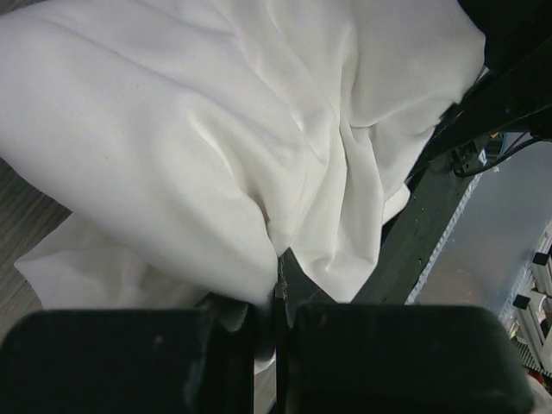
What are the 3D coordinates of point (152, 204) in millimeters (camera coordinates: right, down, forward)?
(-32, -1, 87)

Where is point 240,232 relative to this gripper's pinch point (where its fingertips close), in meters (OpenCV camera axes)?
(-0.007, -0.012, -0.054)

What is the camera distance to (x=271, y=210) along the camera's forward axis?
0.107m

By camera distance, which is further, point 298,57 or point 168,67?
point 298,57

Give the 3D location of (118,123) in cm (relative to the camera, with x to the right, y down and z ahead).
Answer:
(-4.0, -2.2, 8.6)

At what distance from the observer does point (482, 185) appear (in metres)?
0.539

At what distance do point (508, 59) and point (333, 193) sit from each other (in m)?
0.076

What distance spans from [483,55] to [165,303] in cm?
13.7

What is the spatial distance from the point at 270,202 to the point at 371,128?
63mm

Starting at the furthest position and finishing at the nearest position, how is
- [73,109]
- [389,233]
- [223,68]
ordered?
[389,233] > [223,68] > [73,109]

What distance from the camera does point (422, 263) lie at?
46.7 centimetres

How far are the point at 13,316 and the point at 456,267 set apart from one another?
0.560 meters

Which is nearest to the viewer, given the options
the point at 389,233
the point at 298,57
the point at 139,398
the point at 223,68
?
the point at 139,398

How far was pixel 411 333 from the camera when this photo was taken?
33 mm

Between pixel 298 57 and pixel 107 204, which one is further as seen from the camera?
pixel 298 57

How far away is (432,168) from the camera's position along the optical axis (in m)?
0.445

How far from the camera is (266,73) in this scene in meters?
0.120

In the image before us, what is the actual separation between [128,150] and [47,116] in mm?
20

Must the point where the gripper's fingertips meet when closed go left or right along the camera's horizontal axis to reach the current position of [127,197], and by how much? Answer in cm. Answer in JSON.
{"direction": "left", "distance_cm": 3.5}

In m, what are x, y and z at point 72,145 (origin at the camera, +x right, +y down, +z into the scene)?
(-0.050, -0.016, 0.082)

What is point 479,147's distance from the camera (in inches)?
19.50

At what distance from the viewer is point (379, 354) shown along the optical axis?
31 mm

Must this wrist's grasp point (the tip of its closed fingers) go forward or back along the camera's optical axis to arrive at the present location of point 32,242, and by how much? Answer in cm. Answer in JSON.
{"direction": "forward", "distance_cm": 4.9}

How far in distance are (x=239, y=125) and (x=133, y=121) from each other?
2.8 centimetres

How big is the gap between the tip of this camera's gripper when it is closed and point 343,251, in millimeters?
41

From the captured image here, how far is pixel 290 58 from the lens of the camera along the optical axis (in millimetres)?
121

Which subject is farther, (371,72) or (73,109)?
(371,72)
